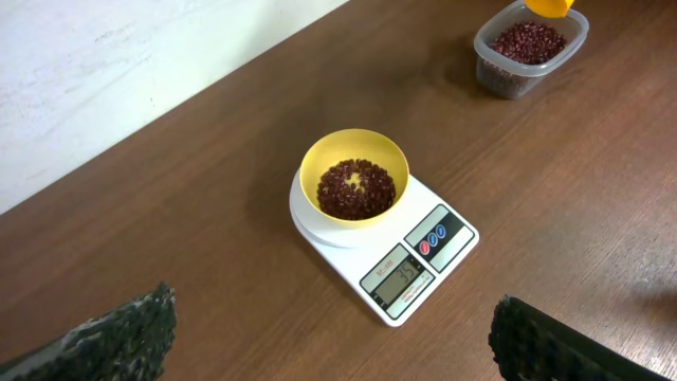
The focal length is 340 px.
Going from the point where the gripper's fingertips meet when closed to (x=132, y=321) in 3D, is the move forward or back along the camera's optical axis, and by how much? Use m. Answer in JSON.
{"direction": "back", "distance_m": 0.019}

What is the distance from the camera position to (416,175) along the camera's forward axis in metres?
0.469

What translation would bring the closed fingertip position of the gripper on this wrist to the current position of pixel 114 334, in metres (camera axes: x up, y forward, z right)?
(0.004, -0.025, -0.046)

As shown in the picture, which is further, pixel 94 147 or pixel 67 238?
pixel 94 147

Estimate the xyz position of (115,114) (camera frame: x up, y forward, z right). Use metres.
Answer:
(0.114, 0.508, -0.334)

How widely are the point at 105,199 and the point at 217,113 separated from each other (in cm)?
20.5

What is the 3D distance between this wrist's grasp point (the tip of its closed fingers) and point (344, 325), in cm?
30.5

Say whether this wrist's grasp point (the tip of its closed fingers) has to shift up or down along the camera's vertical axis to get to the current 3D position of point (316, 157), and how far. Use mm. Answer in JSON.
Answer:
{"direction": "up", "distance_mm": 74}

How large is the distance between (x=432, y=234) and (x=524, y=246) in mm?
114

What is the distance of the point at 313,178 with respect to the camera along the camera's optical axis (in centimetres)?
40.7

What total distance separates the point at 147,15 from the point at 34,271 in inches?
14.34

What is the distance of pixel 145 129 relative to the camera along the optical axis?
0.546 m

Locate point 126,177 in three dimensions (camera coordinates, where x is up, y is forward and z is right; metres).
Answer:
(0.021, 0.501, -0.313)

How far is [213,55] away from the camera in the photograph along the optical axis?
1.828 feet

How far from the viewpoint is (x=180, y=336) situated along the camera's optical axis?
38.4 centimetres

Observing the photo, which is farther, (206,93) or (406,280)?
(206,93)

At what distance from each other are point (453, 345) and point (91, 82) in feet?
1.834

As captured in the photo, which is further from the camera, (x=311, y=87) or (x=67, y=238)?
(x=311, y=87)

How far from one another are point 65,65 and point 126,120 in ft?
0.362

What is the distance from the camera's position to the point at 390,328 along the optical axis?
373 millimetres

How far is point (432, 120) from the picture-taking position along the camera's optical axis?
0.517 m

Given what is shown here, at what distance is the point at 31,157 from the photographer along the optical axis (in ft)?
1.522

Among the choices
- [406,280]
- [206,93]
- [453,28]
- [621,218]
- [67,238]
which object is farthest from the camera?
[453,28]

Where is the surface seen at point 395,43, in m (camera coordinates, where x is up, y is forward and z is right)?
(0.263, 0.611, 0.099)

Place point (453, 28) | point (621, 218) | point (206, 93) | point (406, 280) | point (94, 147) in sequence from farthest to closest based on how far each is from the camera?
point (453, 28), point (206, 93), point (94, 147), point (621, 218), point (406, 280)

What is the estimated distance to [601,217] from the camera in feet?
1.382

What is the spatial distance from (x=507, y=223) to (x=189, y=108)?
0.507m
